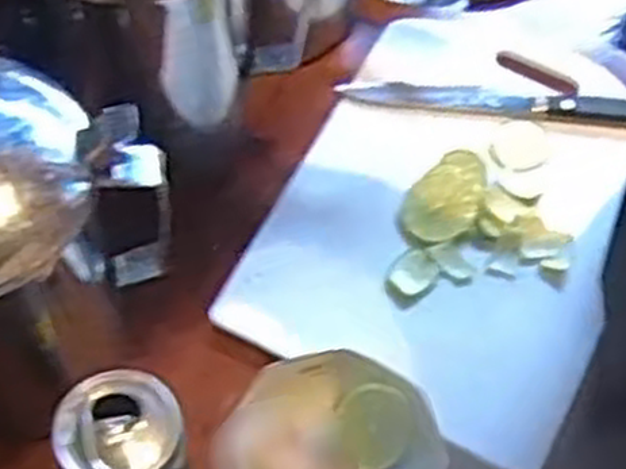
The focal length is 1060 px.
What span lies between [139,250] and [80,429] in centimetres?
12.3

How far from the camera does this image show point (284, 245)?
668 millimetres

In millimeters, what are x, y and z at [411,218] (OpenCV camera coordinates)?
(63, -10, 674)

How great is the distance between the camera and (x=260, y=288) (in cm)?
65.1

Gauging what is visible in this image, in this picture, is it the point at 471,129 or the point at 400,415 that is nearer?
the point at 400,415

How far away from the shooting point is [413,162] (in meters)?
0.697

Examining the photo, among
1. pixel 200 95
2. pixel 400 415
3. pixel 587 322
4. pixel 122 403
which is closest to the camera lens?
pixel 122 403

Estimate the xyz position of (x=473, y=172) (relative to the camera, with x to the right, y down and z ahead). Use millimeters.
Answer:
(104, -40, 688)

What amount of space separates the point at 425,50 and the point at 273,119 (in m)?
0.127

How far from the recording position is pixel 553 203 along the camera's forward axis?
2.252ft

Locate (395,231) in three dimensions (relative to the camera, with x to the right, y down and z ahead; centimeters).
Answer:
(5.3, -0.2, 67.6)

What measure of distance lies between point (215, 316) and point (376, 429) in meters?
0.121

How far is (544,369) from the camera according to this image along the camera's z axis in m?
0.642

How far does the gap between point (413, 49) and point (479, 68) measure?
1.89 inches

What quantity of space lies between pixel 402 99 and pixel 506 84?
73 mm

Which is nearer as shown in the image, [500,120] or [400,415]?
[400,415]

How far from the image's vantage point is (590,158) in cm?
70.1

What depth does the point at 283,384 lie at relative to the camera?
1.950ft

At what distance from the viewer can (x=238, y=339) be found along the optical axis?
63.4cm

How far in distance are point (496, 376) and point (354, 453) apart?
108mm

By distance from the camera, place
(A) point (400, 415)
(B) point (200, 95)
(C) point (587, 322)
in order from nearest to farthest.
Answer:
(A) point (400, 415), (C) point (587, 322), (B) point (200, 95)

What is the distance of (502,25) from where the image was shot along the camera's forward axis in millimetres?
768

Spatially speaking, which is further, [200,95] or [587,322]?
[200,95]
